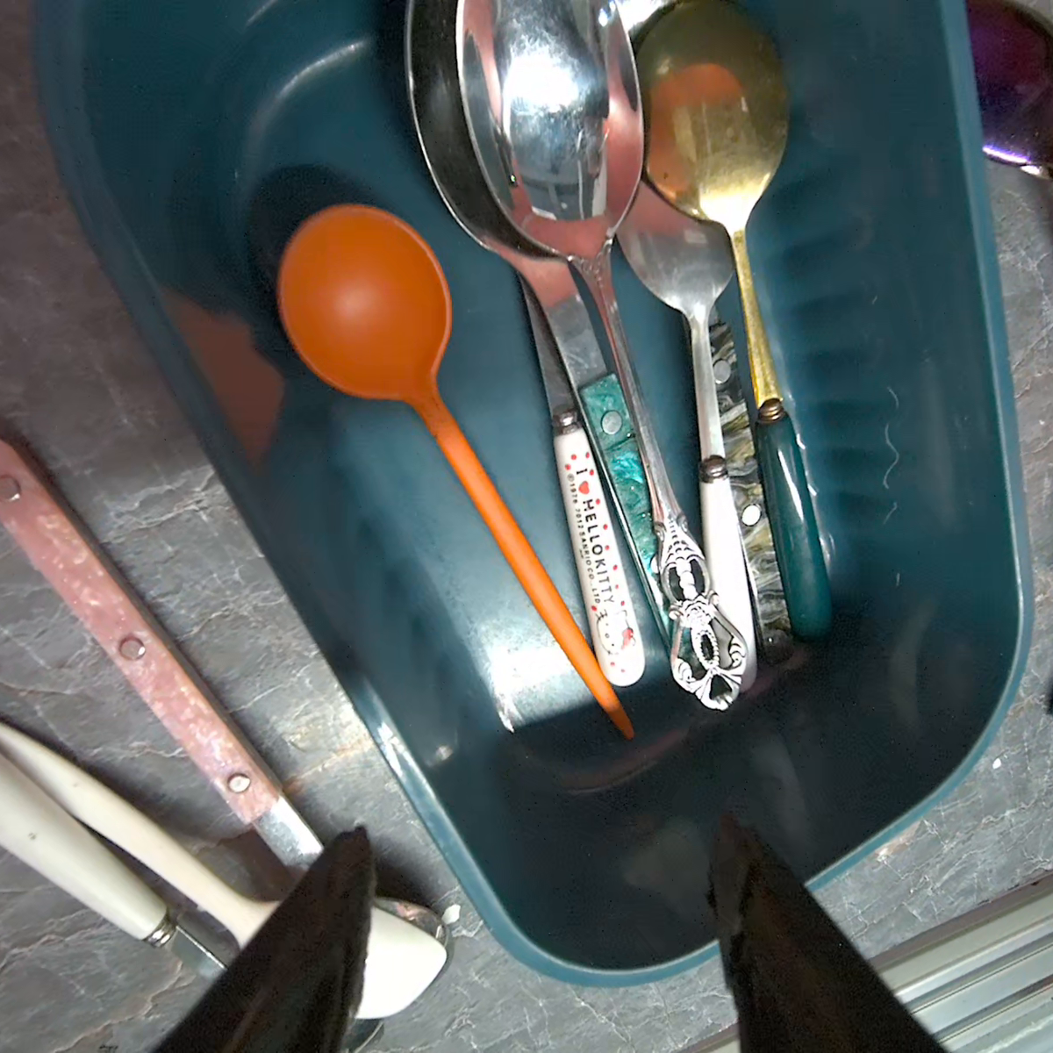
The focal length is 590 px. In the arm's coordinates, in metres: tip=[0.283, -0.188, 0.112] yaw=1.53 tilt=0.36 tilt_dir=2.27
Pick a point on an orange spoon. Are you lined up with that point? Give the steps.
Orange spoon: pixel (366, 302)
Spot straight below the gripper: (462, 624)
Error right in the picture ≈ -0.023 m
Error up in the picture ≈ 0.087 m
Picture right, in the arm's axes = (cos(yaw), sin(yaw)) = (cos(1.53), sin(1.53)) = (0.041, 0.999)
Picture up, in the arm's axes = (-sin(yaw), cos(yaw)) = (-0.999, 0.041)
Move = error right · picture right + error up · picture up = -0.023 · (0.041, 0.999) + 0.087 · (-0.999, 0.041) = (-0.088, -0.019) m
New position = tip + move = (0.283, -0.188) + (-0.088, -0.019) = (0.195, -0.207) m
Distance to move = √((-0.088)² + (-0.019)²) = 0.090 m
Lined up (within 0.02 m)? 0.090 ≥ 0.02, so no
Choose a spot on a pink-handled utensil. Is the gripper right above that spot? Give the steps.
Pink-handled utensil: pixel (120, 621)
Spot straight below the gripper: (462, 624)
Error right in the picture ≈ -0.090 m
Error up in the picture ≈ 0.013 m
Picture right, in the arm's axes = (cos(yaw), sin(yaw)) = (cos(1.53), sin(1.53)) = (0.041, 0.999)
Picture up, in the arm's axes = (-sin(yaw), cos(yaw)) = (-0.999, 0.041)
Move = error right · picture right + error up · picture up = -0.090 · (0.041, 0.999) + 0.013 · (-0.999, 0.041) = (-0.017, -0.089) m
New position = tip + move = (0.283, -0.188) + (-0.017, -0.089) = (0.266, -0.277) m
Distance to move = √((-0.017)² + (-0.089)²) = 0.091 m
Lined up (within 0.02 m)? 0.091 ≥ 0.02, so no
